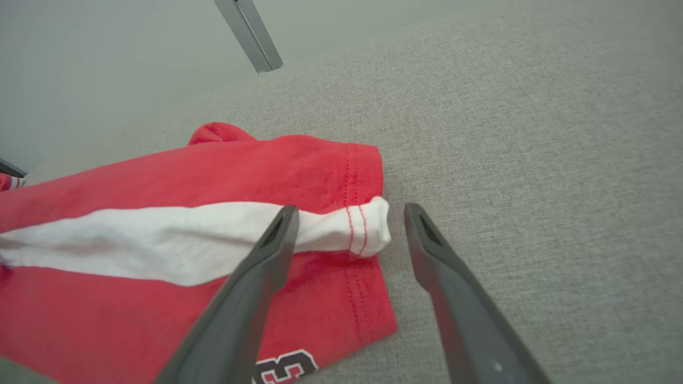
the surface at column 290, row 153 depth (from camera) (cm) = 12.5
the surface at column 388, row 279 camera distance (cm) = 14.0
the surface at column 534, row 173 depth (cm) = 15.0
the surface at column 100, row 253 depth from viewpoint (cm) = 12.0
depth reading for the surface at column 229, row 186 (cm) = 11.8
